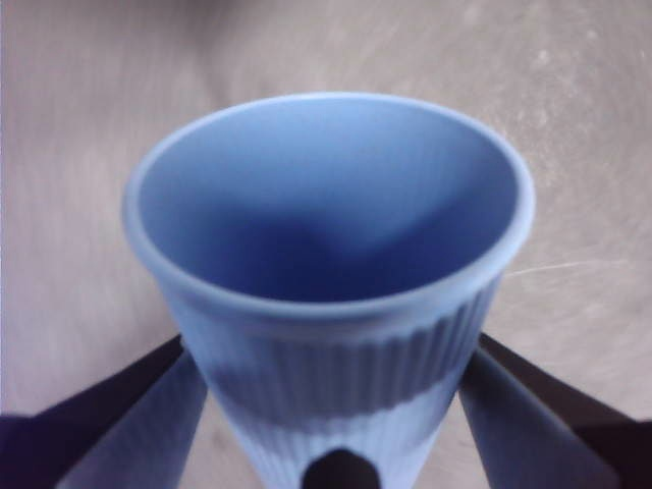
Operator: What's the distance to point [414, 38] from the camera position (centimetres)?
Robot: Depth: 30.0 cm.
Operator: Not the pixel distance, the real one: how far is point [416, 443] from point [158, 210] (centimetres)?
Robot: ~7.2 cm
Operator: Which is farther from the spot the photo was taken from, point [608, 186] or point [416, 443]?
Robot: Point [608, 186] sits farther back.
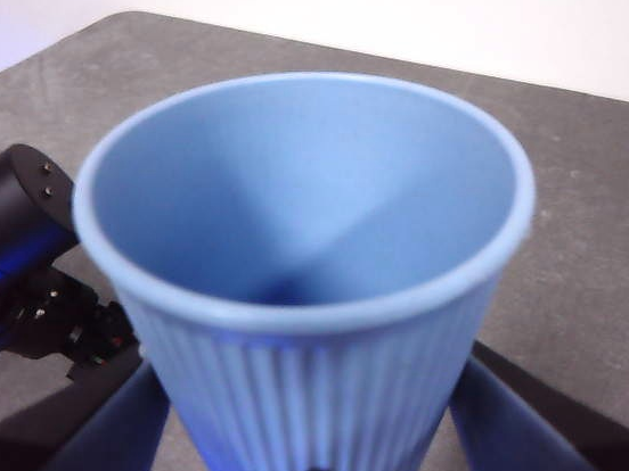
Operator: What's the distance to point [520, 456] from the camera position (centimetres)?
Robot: Depth: 9.1 cm.
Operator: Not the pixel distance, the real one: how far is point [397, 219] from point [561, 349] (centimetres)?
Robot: ~37.4 cm
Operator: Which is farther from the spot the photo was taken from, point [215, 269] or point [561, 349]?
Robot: Point [561, 349] sits farther back.
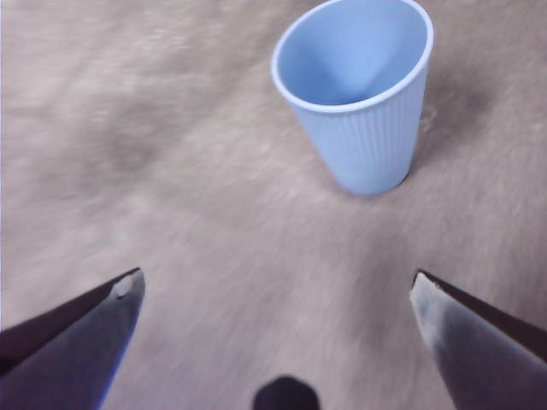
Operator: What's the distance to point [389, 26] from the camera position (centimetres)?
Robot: Depth: 21.8 cm.
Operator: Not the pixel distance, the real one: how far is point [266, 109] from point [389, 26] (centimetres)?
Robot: ~15.0 cm
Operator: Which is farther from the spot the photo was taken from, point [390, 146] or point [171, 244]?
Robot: Point [171, 244] sits farther back.
